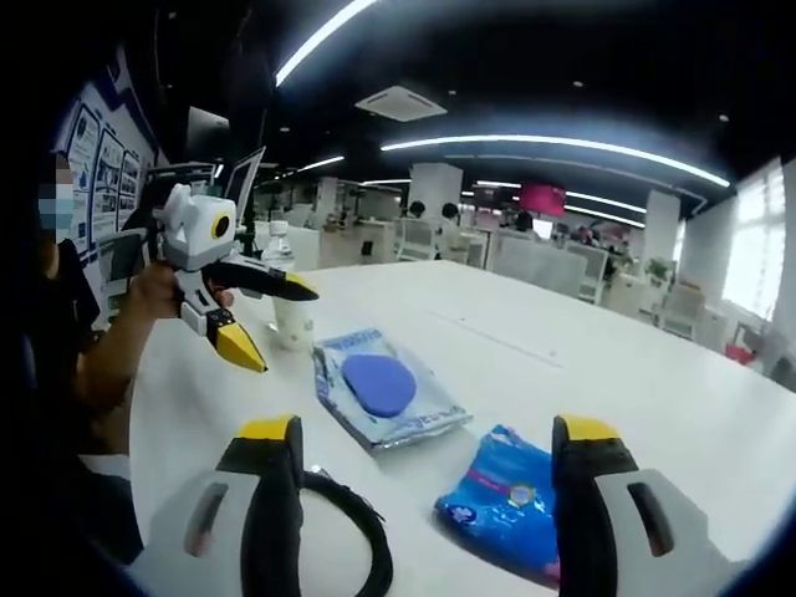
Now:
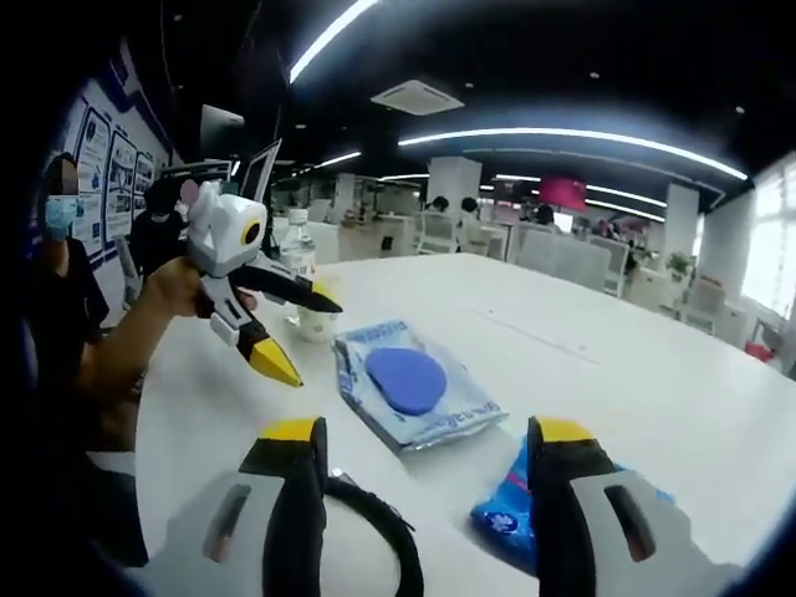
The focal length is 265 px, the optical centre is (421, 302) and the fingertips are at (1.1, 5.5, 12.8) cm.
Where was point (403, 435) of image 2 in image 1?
[374, 435]
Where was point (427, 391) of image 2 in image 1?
[397, 395]
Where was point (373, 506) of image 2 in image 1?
[348, 498]
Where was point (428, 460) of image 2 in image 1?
[397, 458]
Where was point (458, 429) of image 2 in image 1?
[424, 430]
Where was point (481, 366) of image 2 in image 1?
[450, 371]
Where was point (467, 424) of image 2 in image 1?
[432, 426]
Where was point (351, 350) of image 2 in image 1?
[328, 356]
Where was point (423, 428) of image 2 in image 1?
[392, 429]
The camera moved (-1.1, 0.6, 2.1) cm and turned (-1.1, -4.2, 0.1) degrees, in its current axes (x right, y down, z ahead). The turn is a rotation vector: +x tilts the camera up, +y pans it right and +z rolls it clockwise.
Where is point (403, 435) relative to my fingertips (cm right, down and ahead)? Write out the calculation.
Same point in image 1: (374, 435)
Lens distortion: small
Without the rotation = (374, 435) rotated by (1.1, 4.2, -0.1) degrees = (394, 427)
Parallax in x = 394 - 403 = -9 px, too small to triangulate
Estimated depth ≈ 19.6 cm
Right of the camera ≈ -1.5 cm
Down from the camera ≈ 10.9 cm
Offset = (right, down, depth) - fingertips = (-1.5, 10.9, 19.6) - (1.1, 5.5, 12.8) = (-2.6, 5.4, 6.8) cm
Is that point where the fingertips would close? no
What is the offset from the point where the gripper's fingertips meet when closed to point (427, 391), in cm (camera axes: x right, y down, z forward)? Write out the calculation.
Same point in image 1: (397, 395)
Lens distortion: too large to triangulate
Estimated depth ≈ 25.1 cm
Right of the camera ≈ 0.5 cm
Down from the camera ≈ 8.7 cm
Offset = (right, down, depth) - fingertips = (0.5, 8.7, 25.1) - (1.1, 5.5, 12.8) = (-0.6, 3.2, 12.3) cm
Is that point where the fingertips would close? no
